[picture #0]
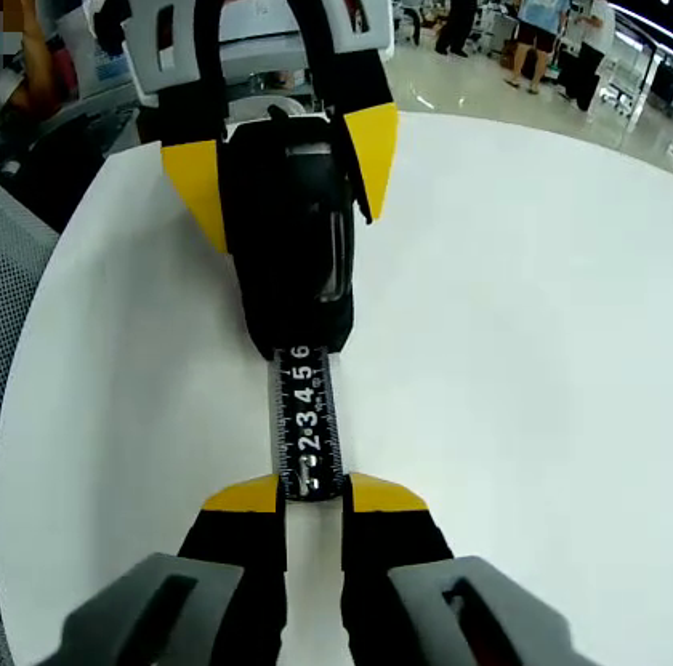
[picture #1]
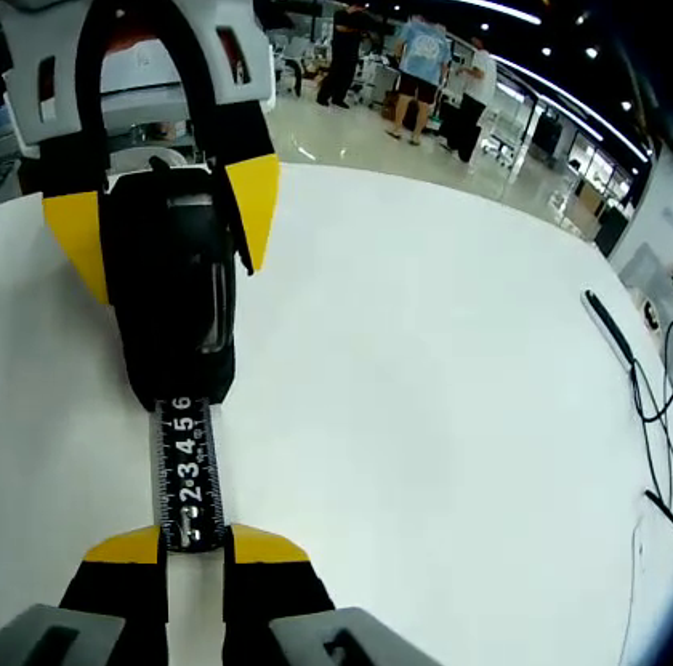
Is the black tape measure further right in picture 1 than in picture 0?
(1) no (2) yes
1
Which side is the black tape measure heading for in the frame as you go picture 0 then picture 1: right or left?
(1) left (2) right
1
